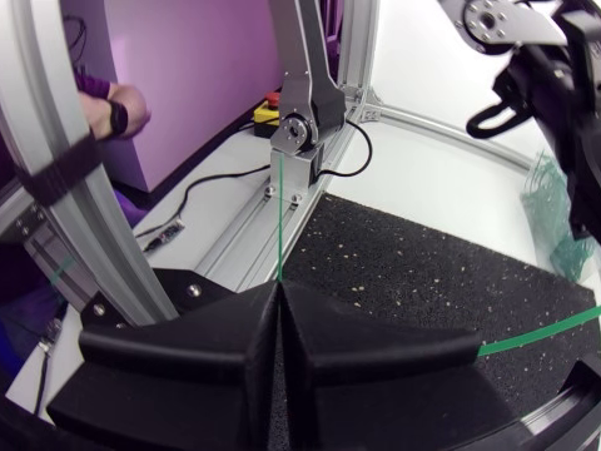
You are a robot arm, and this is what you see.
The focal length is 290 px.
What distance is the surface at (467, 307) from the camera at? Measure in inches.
Estimated at 12.2 inches.
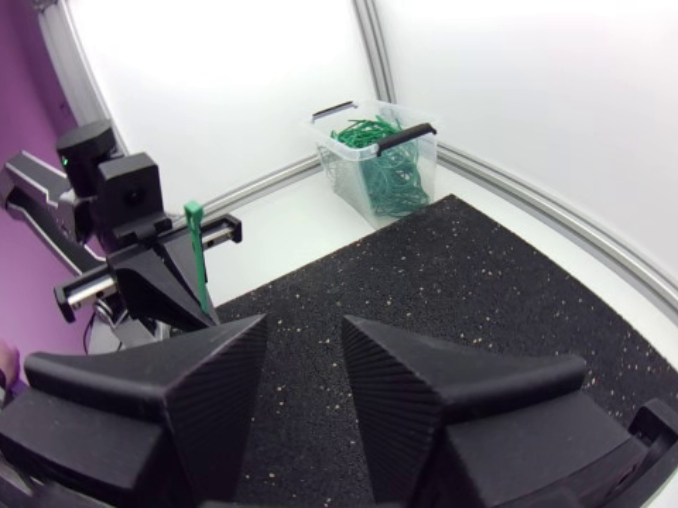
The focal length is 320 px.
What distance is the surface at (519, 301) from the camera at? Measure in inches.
Estimated at 15.3 inches.
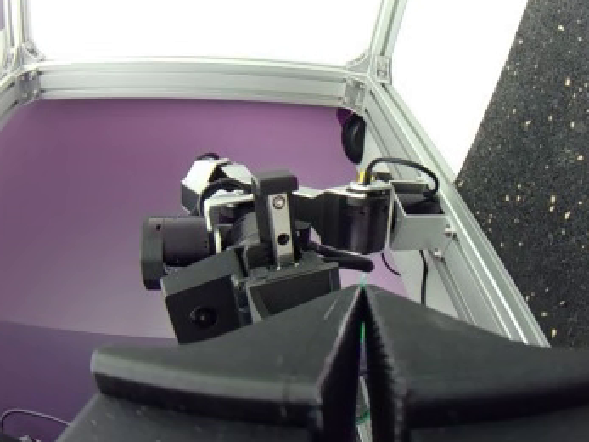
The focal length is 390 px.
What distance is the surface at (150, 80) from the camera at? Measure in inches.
Estimated at 26.4 inches.
